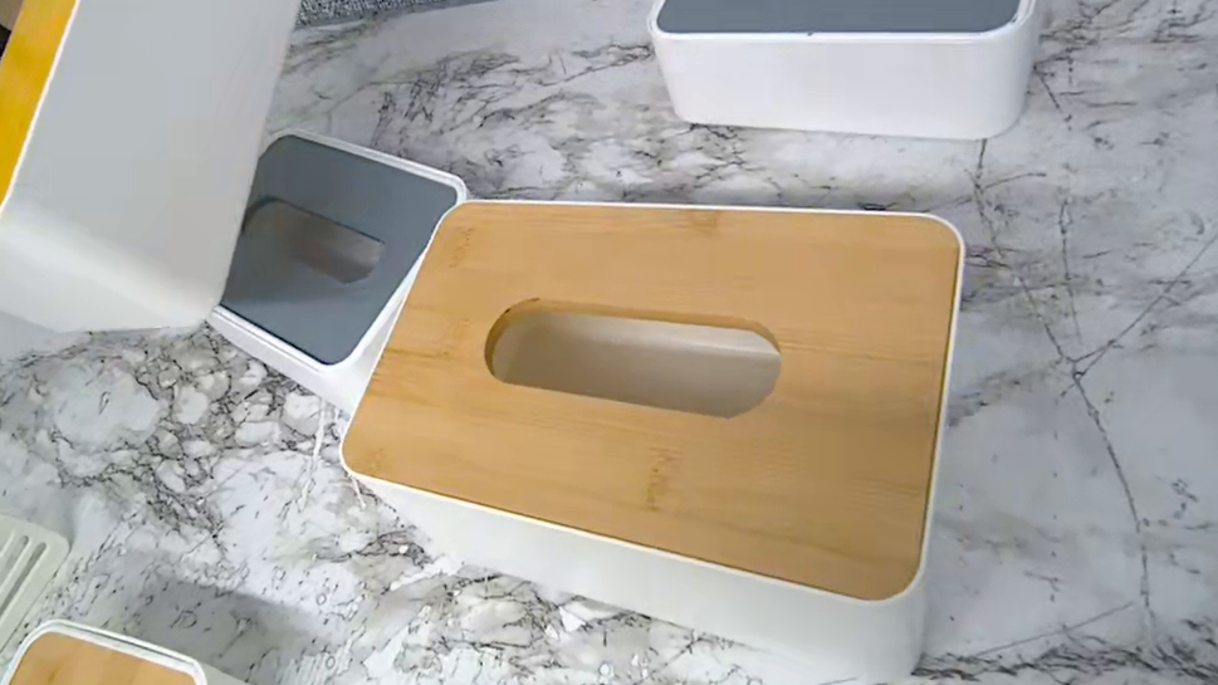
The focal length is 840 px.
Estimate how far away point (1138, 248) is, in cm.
35.6
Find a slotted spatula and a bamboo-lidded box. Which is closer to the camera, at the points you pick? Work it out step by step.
Slotted spatula: pixel (16, 554), depth ~ 52.3 cm
Bamboo-lidded box: pixel (652, 460), depth ~ 28.3 cm
Comparison: 28.3 < 52.3
Closer to the camera: bamboo-lidded box
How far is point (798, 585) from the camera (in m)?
0.25
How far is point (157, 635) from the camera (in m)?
0.46
